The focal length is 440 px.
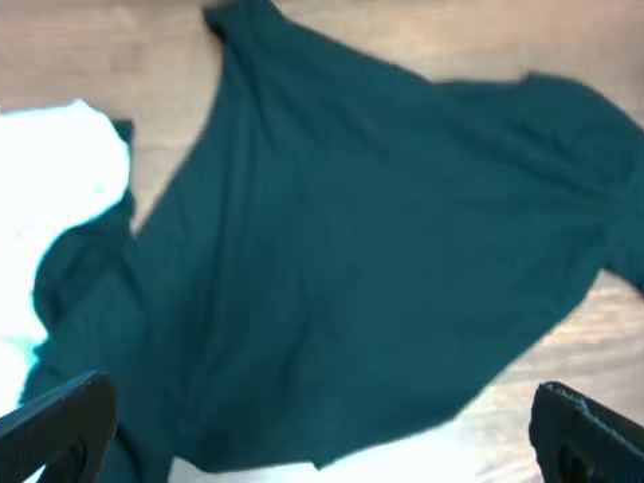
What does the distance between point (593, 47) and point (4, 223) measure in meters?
0.69

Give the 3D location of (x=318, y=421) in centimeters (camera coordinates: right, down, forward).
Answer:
(-0.3, 18.1, 43.7)

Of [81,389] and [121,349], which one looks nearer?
[81,389]

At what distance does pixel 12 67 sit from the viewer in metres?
0.46

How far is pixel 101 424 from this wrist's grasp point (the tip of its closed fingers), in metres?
0.05

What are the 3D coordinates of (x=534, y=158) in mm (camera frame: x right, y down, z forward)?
(240, -93, 487)

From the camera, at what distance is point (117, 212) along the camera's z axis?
1.408 ft

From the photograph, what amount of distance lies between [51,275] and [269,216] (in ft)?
0.69

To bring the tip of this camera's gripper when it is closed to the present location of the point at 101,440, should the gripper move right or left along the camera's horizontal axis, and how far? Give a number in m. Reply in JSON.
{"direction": "left", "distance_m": 0.046}

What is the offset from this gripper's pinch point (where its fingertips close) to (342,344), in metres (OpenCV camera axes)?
(0.022, 0.072, 0.356)

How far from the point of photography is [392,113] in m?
0.47

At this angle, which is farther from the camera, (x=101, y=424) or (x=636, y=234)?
(x=636, y=234)

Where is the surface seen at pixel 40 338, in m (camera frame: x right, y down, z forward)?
(-0.255, 0.088, 0.394)

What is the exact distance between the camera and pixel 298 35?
43.7 centimetres

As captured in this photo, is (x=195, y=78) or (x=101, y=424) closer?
(x=101, y=424)

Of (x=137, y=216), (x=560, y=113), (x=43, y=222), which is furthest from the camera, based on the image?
(x=560, y=113)

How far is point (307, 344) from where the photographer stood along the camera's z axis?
0.45 meters

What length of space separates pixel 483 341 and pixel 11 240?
0.48 m

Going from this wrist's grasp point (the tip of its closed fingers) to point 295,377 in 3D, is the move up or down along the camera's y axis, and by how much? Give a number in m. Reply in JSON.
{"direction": "down", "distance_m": 0.104}

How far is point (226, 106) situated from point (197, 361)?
0.874 feet

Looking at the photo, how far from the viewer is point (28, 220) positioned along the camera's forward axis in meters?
0.41

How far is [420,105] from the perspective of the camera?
0.47 meters

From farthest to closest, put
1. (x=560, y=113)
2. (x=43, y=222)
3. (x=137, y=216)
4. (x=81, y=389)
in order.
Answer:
1. (x=560, y=113)
2. (x=137, y=216)
3. (x=43, y=222)
4. (x=81, y=389)

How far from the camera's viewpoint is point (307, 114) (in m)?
0.46

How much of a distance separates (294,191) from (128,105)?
7.83 inches

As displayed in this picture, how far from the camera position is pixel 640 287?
497 mm

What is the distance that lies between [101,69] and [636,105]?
2.063 feet
